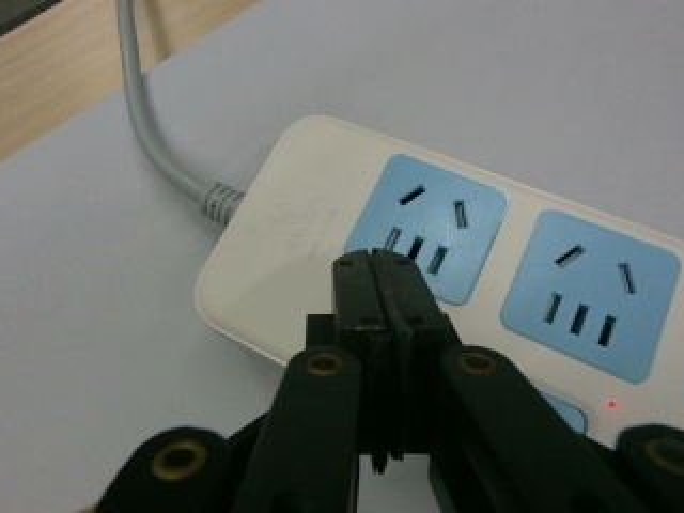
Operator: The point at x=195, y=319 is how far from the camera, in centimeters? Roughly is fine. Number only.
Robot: 15
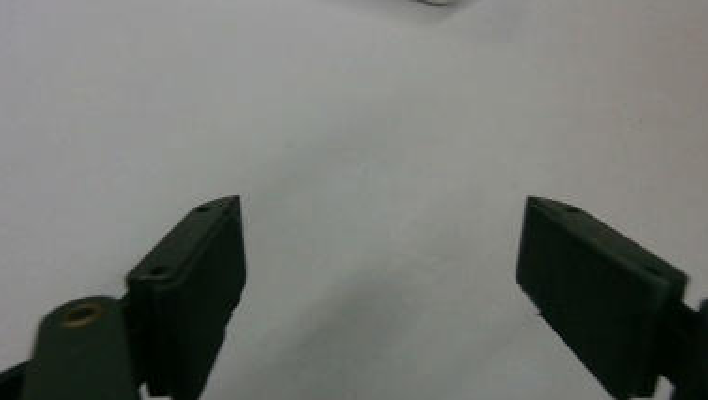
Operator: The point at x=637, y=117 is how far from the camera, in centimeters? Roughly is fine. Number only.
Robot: 18
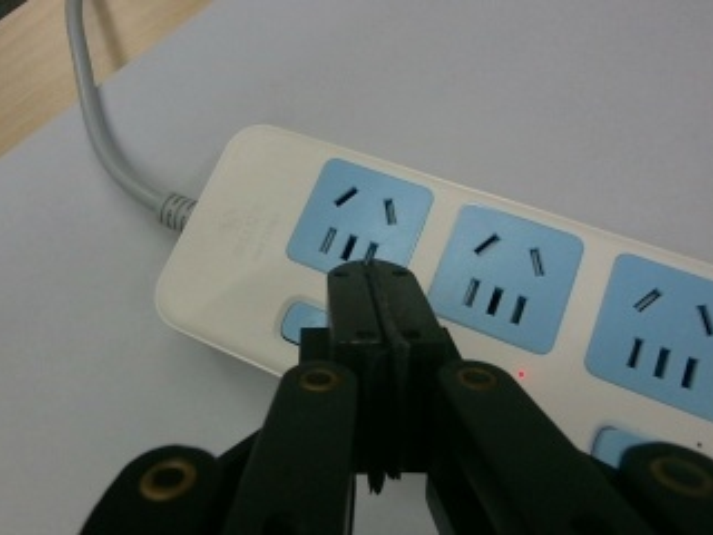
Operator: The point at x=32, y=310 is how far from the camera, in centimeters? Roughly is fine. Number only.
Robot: 17
